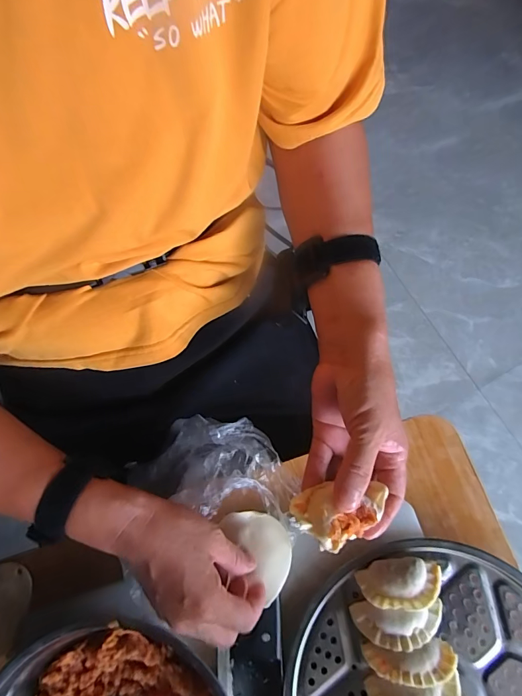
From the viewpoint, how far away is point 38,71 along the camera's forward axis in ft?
0.570

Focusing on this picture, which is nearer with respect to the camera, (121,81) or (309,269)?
(121,81)

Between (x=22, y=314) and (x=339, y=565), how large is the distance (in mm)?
354

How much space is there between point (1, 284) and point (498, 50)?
169.5cm

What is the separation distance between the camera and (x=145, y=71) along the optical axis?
0.189 meters

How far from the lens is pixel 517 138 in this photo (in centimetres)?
114.0

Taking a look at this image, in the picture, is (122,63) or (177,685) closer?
(122,63)

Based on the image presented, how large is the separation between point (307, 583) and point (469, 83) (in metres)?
1.532

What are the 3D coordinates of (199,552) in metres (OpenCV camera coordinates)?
(-0.047, 0.156, 0.295)

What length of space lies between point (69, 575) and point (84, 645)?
0.312 feet

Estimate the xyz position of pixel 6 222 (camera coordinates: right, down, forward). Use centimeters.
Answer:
(-14.1, -6.9, 21.4)

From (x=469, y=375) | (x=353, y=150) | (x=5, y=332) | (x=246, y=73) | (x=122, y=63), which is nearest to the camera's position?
(x=122, y=63)

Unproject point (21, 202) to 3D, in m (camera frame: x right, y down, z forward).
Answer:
(-0.131, -0.079, 0.211)

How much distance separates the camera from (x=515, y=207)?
1068 mm

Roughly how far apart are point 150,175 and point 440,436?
0.377m

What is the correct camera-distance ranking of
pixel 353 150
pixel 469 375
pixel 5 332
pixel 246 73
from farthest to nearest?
pixel 469 375 > pixel 353 150 > pixel 5 332 > pixel 246 73

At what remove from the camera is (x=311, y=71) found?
25.5cm

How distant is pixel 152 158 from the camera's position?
8.63 inches

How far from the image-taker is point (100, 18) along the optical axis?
16.7 centimetres

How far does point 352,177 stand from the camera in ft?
1.022

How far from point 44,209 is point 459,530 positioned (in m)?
0.453

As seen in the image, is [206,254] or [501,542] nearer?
[206,254]

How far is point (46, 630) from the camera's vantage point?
1.269 feet
